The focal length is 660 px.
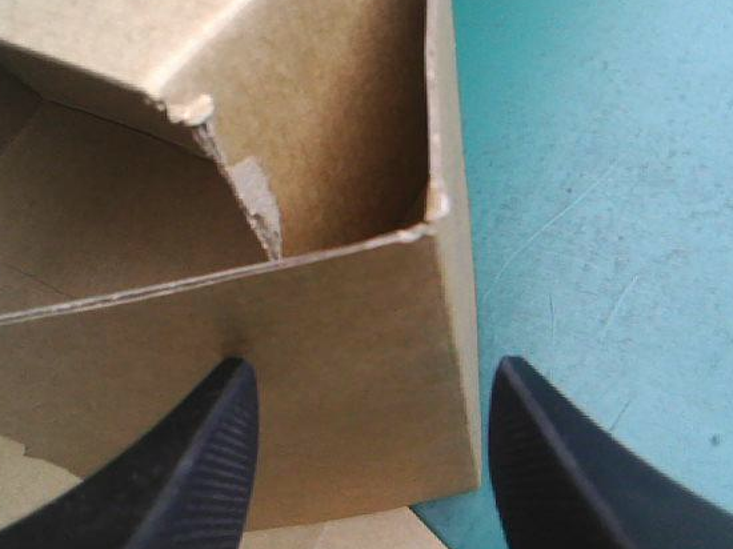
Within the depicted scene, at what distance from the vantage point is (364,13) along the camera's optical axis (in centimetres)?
15.2

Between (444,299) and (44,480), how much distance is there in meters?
0.258

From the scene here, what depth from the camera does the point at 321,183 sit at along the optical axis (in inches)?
6.45

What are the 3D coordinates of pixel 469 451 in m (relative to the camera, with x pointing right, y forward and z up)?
(0.031, 0.204, -0.053)

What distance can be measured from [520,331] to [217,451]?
0.677ft

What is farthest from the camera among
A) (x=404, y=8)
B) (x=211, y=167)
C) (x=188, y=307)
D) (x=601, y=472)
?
(x=211, y=167)

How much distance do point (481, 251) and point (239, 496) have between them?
0.687ft

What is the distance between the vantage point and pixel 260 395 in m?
0.145

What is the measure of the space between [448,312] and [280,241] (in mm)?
51

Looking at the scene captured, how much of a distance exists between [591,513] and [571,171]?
9.95 inches

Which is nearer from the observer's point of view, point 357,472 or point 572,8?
point 357,472

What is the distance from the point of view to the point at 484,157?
12.51 inches

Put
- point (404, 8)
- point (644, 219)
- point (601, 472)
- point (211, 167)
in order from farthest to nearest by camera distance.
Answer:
point (211, 167) > point (644, 219) > point (404, 8) > point (601, 472)

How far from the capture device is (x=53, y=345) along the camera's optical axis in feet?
0.391

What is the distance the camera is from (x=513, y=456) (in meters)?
0.107

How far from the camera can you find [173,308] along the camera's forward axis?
110mm

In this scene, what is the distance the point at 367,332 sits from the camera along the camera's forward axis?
4.81 inches

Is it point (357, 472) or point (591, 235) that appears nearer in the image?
point (357, 472)

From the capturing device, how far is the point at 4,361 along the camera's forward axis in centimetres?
12.5

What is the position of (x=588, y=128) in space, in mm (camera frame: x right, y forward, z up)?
(106, 312, 70)

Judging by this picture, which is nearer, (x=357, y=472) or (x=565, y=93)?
(x=357, y=472)

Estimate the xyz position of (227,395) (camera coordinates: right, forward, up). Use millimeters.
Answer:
(-22, 104, -19)

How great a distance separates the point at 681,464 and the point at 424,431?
5.11 inches
